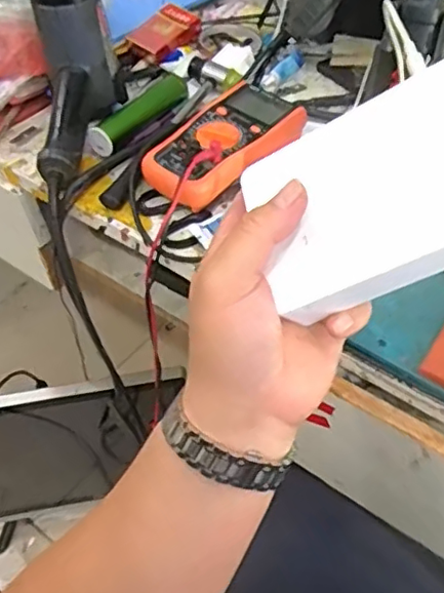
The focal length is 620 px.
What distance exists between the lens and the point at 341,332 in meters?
0.319

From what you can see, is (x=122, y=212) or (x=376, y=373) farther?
(x=122, y=212)

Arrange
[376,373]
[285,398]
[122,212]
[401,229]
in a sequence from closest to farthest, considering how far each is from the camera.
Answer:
[401,229] < [285,398] < [376,373] < [122,212]

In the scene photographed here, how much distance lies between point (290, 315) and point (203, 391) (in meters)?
0.058

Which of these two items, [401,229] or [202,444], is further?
[202,444]

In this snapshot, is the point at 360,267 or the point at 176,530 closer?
the point at 360,267

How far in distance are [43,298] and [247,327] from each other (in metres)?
1.498

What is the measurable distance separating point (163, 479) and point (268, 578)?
0.797ft

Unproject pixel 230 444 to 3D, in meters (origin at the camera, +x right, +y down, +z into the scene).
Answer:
(0.005, 0.075, 0.318)

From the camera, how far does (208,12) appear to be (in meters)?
0.946

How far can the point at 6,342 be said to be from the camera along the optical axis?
1.687 metres

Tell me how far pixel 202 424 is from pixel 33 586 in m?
0.164

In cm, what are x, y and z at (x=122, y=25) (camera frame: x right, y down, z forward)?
(-14.8, -40.6, 92.5)

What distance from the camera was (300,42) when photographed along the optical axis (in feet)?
2.608

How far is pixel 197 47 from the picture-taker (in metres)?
0.852

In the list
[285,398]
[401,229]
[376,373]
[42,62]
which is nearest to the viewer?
[401,229]

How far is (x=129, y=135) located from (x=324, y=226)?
0.456 m

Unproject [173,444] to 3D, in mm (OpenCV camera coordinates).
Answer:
(-24, 77, 329)

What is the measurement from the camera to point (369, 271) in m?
0.287

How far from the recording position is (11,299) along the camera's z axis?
1684 millimetres

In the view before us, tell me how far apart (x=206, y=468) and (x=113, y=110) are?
0.542 metres

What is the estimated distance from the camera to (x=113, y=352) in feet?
5.415

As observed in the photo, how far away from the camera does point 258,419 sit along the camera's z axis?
31.8cm
